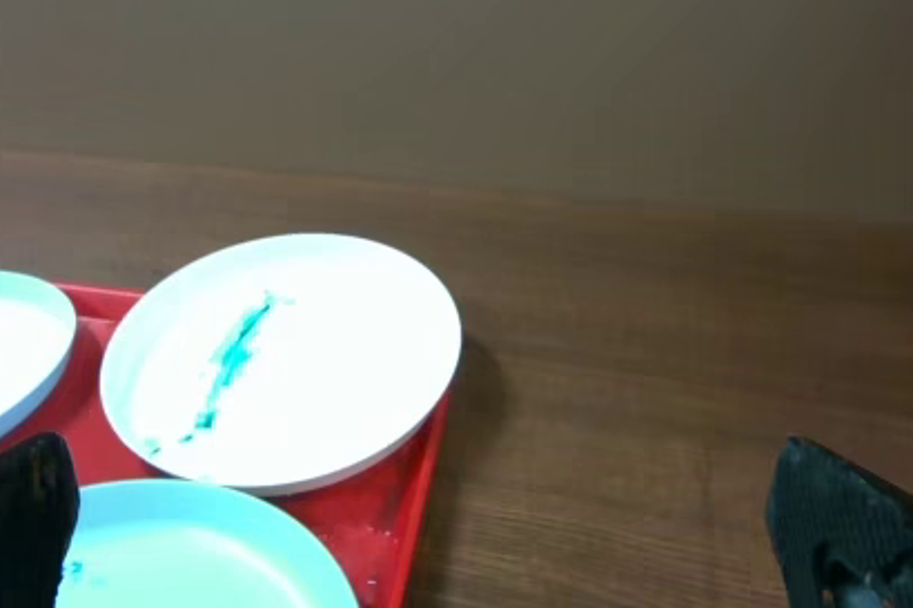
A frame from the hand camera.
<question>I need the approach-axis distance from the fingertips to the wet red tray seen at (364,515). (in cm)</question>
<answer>approximately 15.4 centimeters</answer>
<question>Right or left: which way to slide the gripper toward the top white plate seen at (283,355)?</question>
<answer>left</answer>
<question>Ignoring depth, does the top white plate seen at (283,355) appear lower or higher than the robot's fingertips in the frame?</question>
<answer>higher</answer>
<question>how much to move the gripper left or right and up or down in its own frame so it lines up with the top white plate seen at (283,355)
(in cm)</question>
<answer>left 7.7 centimeters, down 16.6 centimeters</answer>
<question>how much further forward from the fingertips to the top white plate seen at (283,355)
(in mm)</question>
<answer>approximately 250 millimeters</answer>
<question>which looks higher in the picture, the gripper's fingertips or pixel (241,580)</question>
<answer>the gripper's fingertips</answer>
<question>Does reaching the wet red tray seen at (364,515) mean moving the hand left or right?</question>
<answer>left</answer>
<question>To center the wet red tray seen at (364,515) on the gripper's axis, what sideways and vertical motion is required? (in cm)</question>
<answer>left 2.6 centimeters, down 17.8 centimeters</answer>
